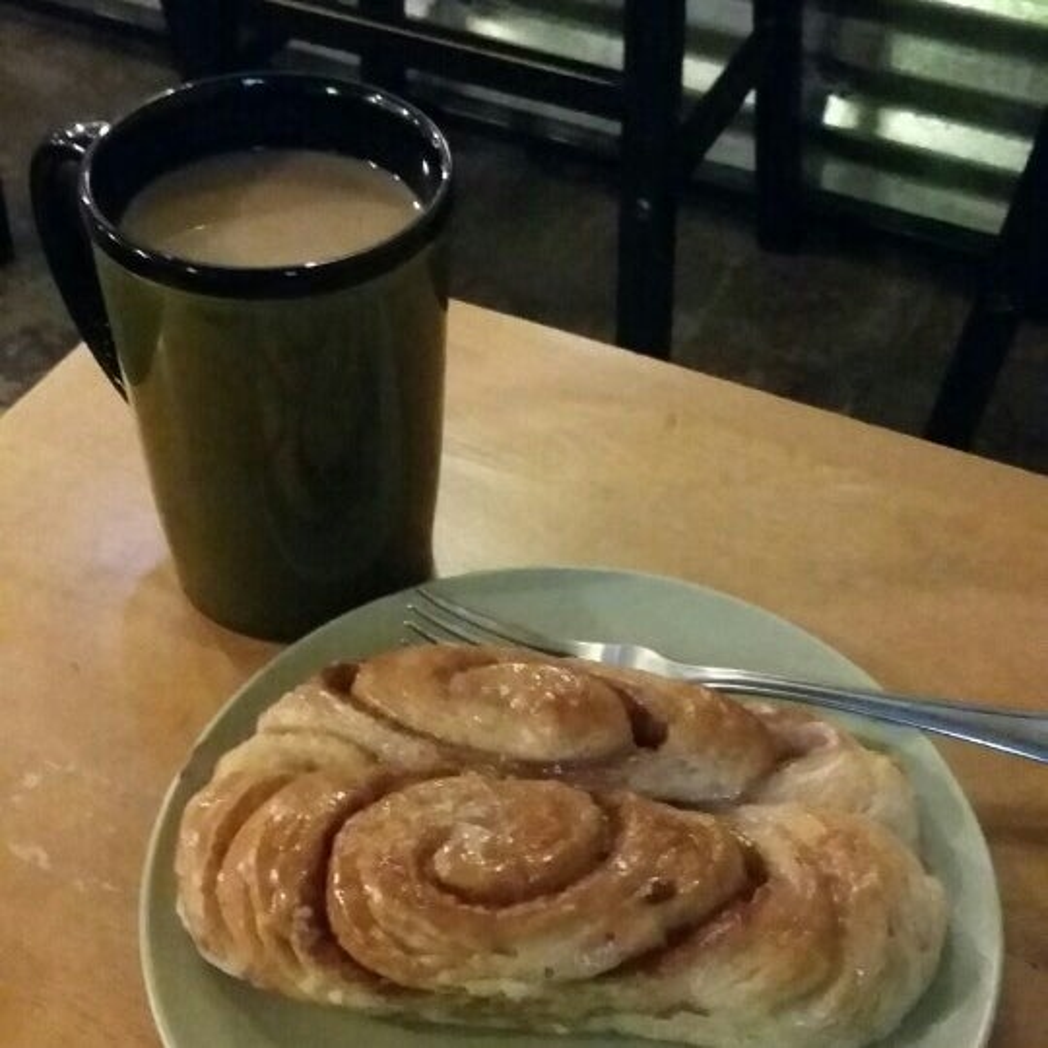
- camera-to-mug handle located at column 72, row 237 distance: 23.1 inches
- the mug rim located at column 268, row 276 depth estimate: 20.8 inches
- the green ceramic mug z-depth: 21.2 inches
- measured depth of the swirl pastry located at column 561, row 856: 19.5 inches
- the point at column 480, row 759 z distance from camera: 20.7 inches
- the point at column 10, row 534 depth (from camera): 25.7 inches
